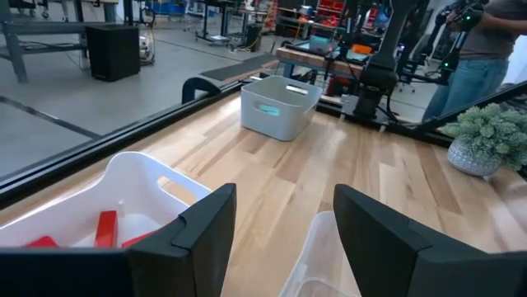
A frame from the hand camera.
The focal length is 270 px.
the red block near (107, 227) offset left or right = 16.4 cm to the left.
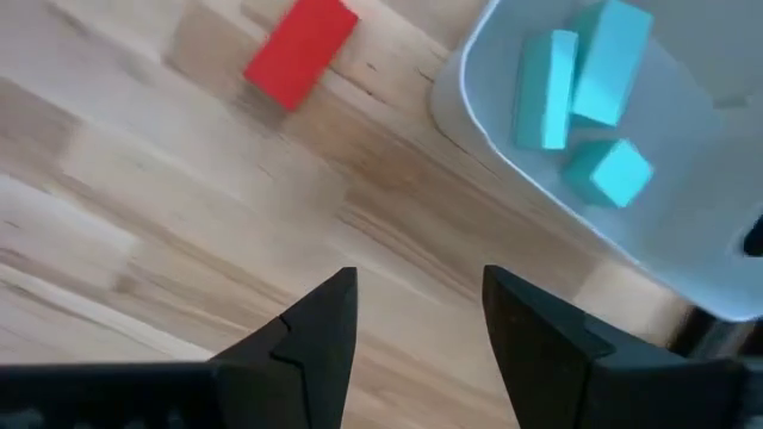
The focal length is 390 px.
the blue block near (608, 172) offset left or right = 11.1 cm to the right.
